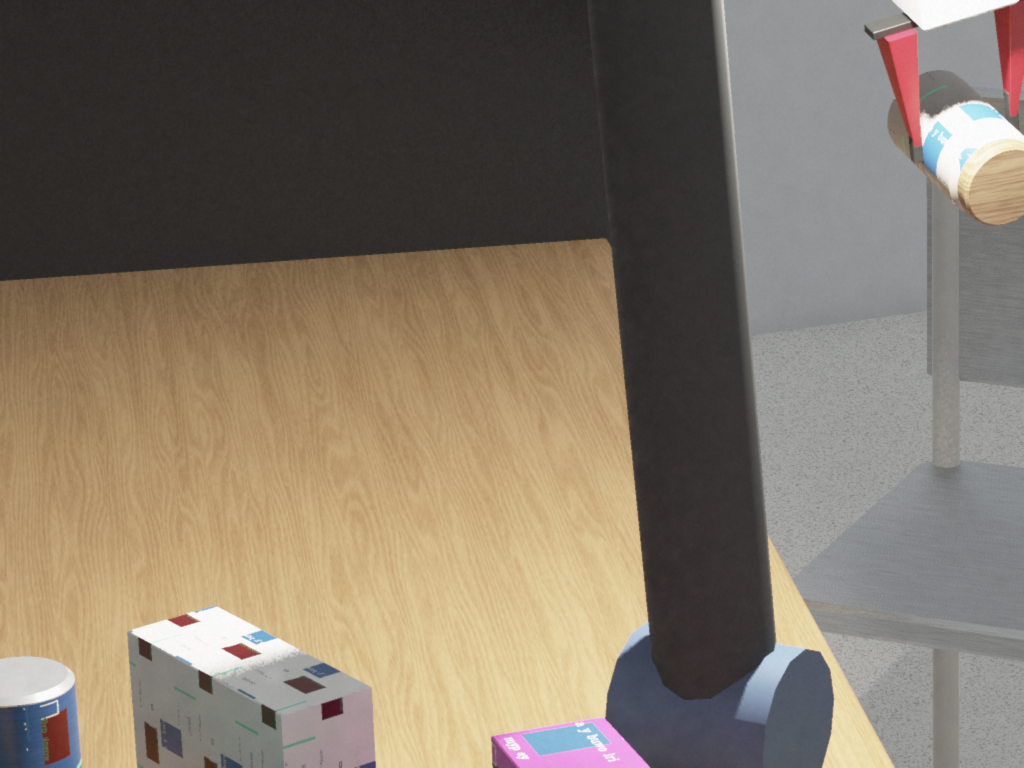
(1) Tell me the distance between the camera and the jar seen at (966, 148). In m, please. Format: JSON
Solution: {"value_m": 2.50}
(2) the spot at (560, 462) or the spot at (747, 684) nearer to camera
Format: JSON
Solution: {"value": "spot at (747, 684)"}
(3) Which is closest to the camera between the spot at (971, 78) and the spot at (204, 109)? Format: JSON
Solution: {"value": "spot at (204, 109)"}
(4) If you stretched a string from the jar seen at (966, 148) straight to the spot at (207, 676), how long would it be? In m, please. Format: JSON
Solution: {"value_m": 0.68}
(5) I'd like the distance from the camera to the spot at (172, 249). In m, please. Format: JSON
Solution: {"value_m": 3.62}
